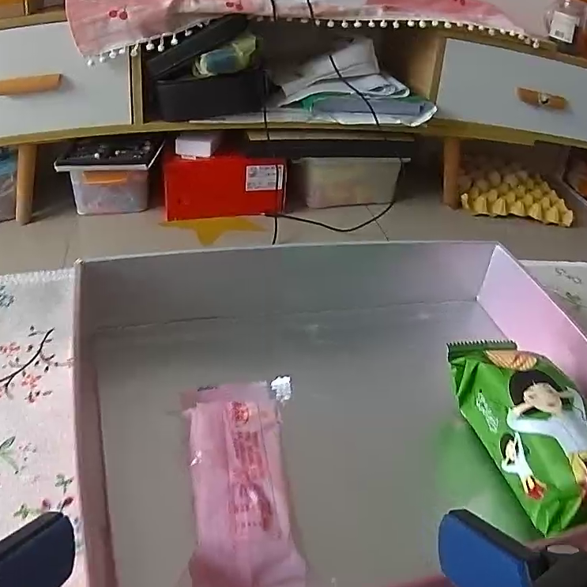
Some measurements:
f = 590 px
The length of the red box is about 22.5 centimetres.
Of the floral cloth at (118, 9) and the red box, the more distant from the viewpoint is the red box.
In this image, the depth of the pink packet is roughly 19.2 centimetres.
